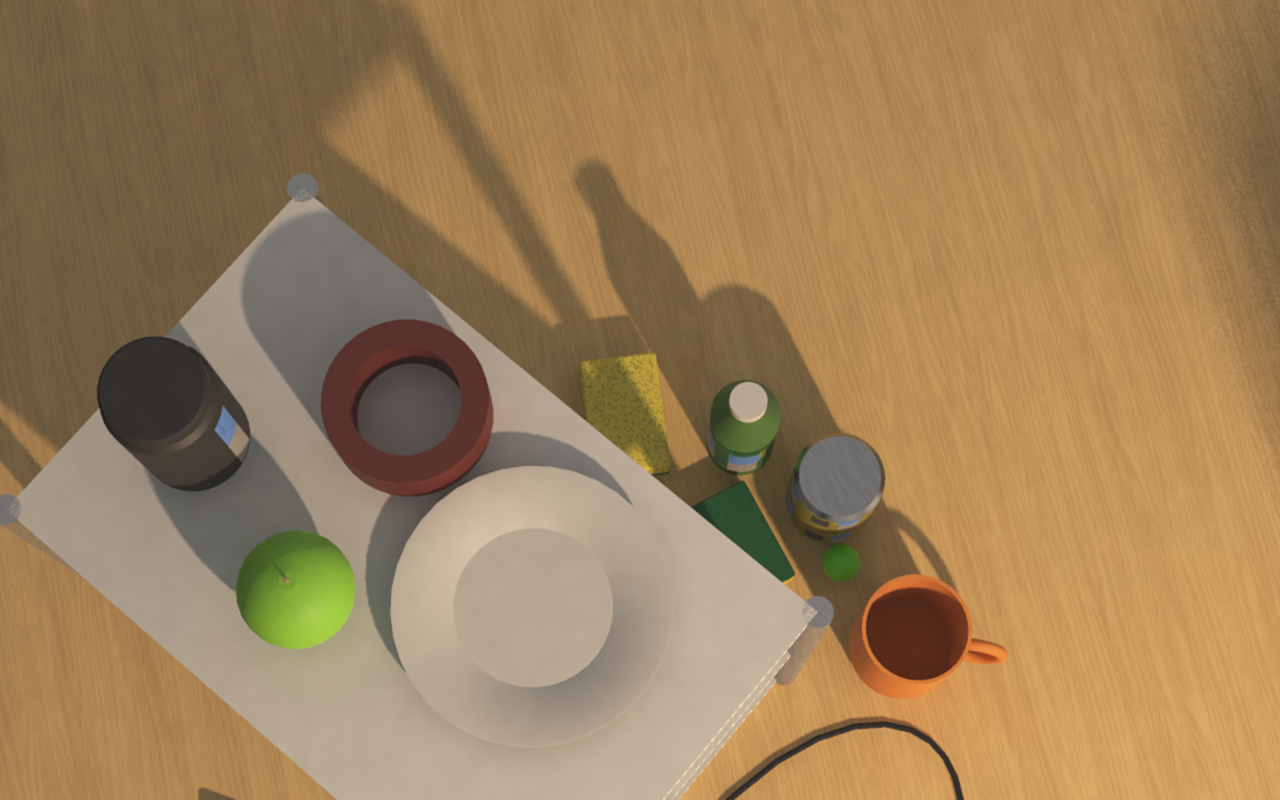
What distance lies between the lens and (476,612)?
1.497 meters

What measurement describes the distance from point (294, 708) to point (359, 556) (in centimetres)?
11.1

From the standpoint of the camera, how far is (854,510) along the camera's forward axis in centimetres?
177.4

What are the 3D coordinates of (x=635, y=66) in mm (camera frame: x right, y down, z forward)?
(-4, -299, 1980)

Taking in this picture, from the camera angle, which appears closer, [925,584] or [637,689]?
[637,689]

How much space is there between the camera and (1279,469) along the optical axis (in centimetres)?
189.4

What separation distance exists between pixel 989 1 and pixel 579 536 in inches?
29.70

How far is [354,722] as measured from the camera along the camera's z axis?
4.868ft

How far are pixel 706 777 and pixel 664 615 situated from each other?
38.7 centimetres

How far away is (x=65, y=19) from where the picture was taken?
1.990m

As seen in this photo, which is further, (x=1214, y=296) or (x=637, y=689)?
(x=1214, y=296)

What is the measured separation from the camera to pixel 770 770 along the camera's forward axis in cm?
183.1

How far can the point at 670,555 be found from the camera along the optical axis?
1510 millimetres

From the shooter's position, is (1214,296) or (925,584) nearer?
(925,584)

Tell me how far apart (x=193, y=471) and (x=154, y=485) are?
2.99 inches

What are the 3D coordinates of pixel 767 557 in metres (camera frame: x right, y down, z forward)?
(0.107, 0.132, 1.851)

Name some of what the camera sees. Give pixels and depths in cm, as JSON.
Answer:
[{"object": "bottle", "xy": [743, 427], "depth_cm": 176.7}, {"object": "plate", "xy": [532, 606], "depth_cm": 149.8}]

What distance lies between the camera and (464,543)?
150.4 centimetres
